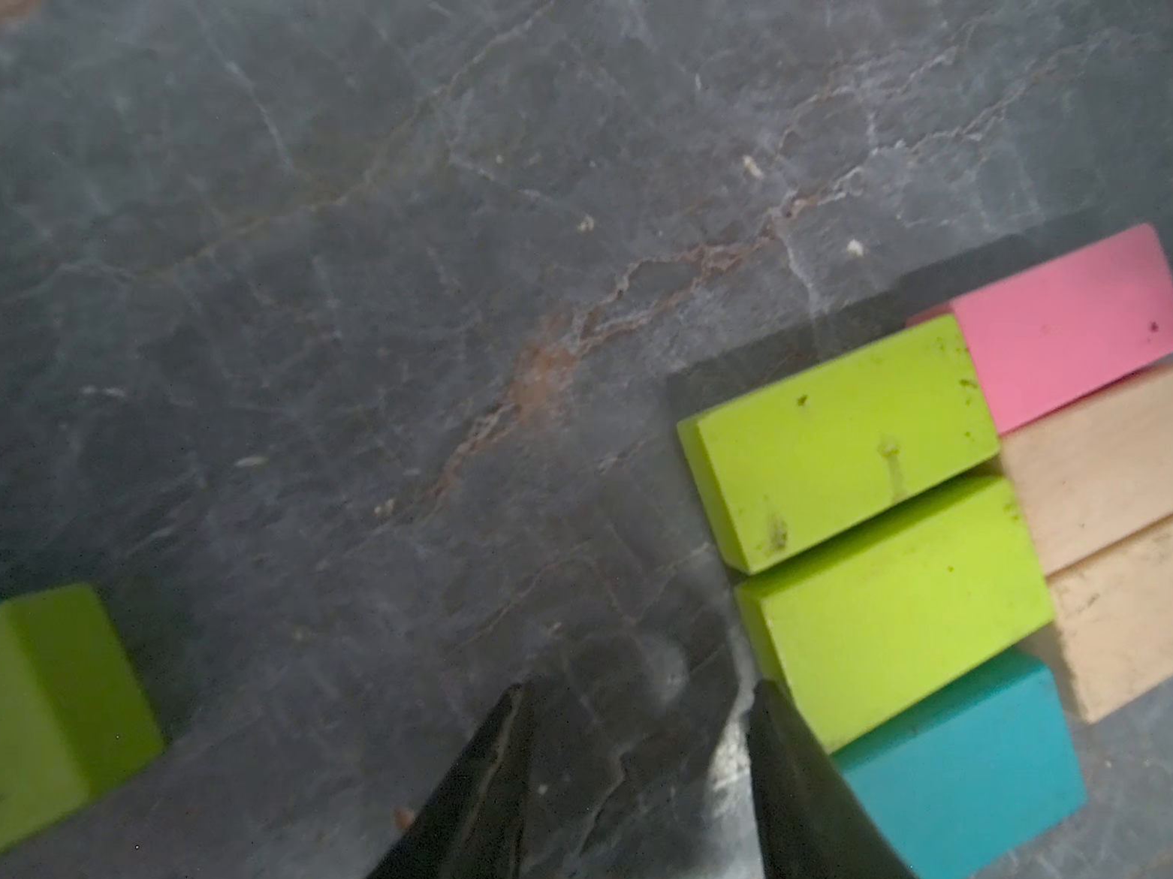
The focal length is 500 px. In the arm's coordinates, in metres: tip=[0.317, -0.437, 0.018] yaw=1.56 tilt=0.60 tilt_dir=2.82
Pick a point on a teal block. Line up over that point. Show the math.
Teal block: at (962, 763)
Spot straight below the gripper: (631, 709)
Error right in the image ~ 0.064 m
Error up in the image ~ -0.010 m
Image right, in the arm's axes = (cos(yaw), sin(yaw)) = (cos(1.56), sin(1.56)) = (0.011, 1.000)
Image up, in the arm's axes = (-sin(yaw), cos(yaw)) = (-1.000, 0.011)
Move = error right * image right + error up * image up = 0.064 * (0.011, 1.000) + (-0.010) * (-1.000, 0.011) = (0.011, 0.064) m
Goal = tip + move = (0.317, -0.437) + (0.011, 0.064) = (0.328, -0.373) m
Distance to move = sqrt(0.011**2 + 0.064**2) = 0.065 m
Already lined up (within 0.02 m)? 0.065 >= 0.02, so no
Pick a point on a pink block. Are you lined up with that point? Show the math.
Pink block: at (1063, 328)
Spot straight below the gripper: (631, 709)
Error right in the image ~ 0.095 m
Error up in the image ~ 0.073 m
Image right, in the arm's axes = (cos(yaw), sin(yaw)) = (cos(1.56), sin(1.56)) = (0.011, 1.000)
Image up, in the arm's axes = (-sin(yaw), cos(yaw)) = (-1.000, 0.011)
Move = error right * image right + error up * image up = 0.095 * (0.011, 1.000) + 0.073 * (-1.000, 0.011) = (-0.072, 0.096) m
Goal = tip + move = (0.317, -0.437) + (-0.072, 0.096) = (0.245, -0.341) m
Distance to move = sqrt((-0.072)**2 + 0.096**2) = 0.120 m
Lined up (within 0.02 m)? 0.120 >= 0.02, so no
